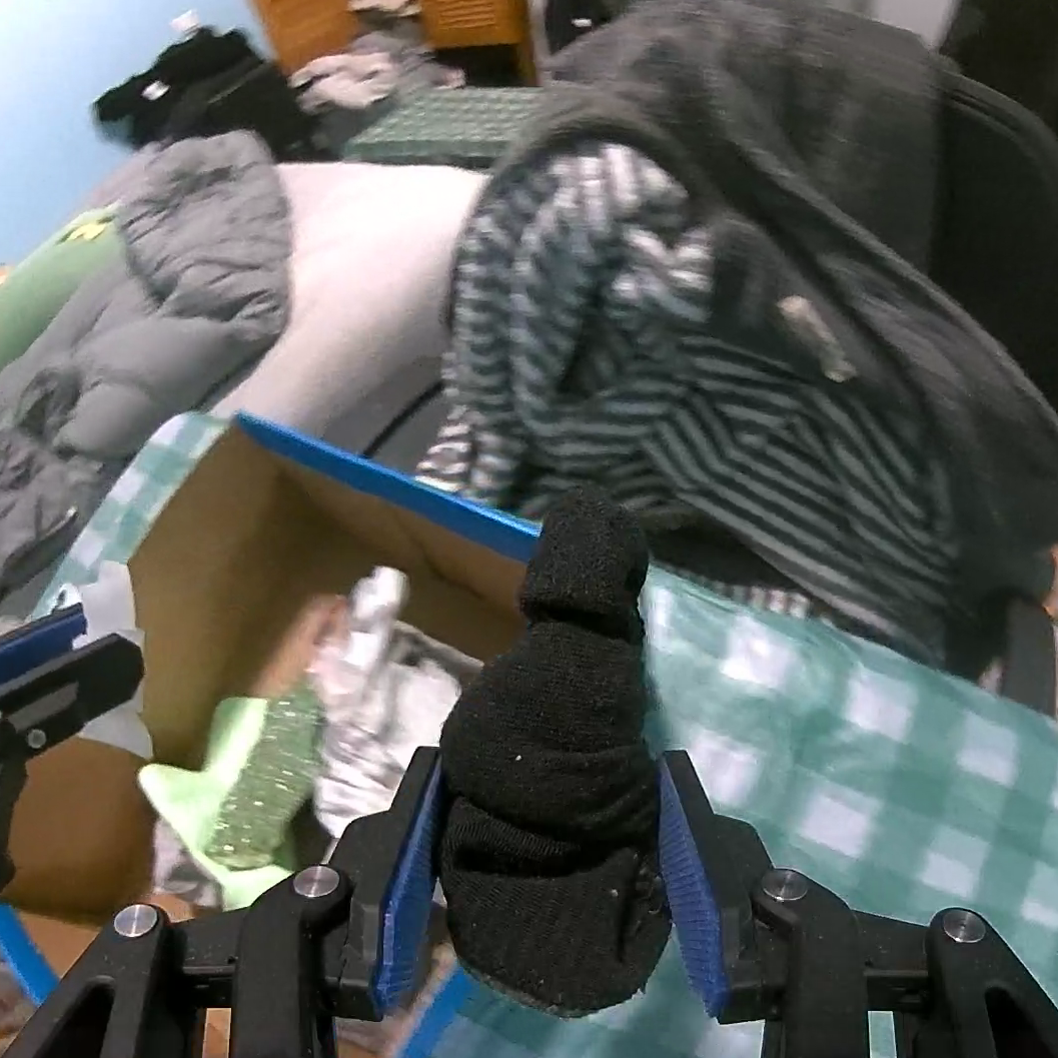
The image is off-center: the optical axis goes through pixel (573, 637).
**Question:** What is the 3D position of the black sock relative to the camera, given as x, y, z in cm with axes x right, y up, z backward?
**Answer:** 0.0, -3.9, -10.2

